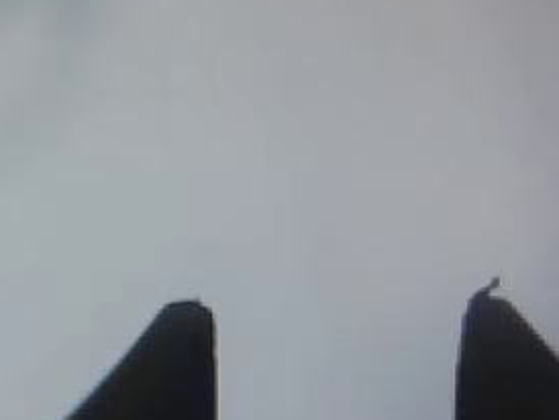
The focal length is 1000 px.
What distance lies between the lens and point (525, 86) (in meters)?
0.310

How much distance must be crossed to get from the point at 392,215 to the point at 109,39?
0.337 feet

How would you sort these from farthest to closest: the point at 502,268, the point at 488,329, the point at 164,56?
the point at 502,268 > the point at 164,56 > the point at 488,329

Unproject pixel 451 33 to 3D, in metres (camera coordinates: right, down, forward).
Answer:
(0.053, -0.054, 0.304)

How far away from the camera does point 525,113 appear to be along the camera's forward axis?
31.2cm

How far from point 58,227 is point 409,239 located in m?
0.108

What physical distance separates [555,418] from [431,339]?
23.9 centimetres

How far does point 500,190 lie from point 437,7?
0.062m

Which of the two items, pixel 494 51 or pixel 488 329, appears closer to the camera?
pixel 488 329

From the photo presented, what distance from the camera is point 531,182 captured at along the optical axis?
31.8cm

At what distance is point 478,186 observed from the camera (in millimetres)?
317

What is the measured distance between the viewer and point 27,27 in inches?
11.46

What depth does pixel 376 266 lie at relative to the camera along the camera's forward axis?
31.9 cm

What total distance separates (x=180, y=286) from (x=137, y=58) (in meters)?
0.072

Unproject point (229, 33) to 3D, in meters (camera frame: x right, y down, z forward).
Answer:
(-0.015, -0.053, 0.297)

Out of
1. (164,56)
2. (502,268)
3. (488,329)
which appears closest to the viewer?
(488,329)

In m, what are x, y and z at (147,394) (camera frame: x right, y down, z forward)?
(-0.012, 0.017, 0.097)

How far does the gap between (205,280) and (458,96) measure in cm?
9.7

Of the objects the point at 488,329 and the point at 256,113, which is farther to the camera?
the point at 256,113

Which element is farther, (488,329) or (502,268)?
(502,268)

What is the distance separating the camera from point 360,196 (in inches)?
12.34

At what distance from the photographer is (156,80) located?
29.8 centimetres

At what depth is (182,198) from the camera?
0.308 m
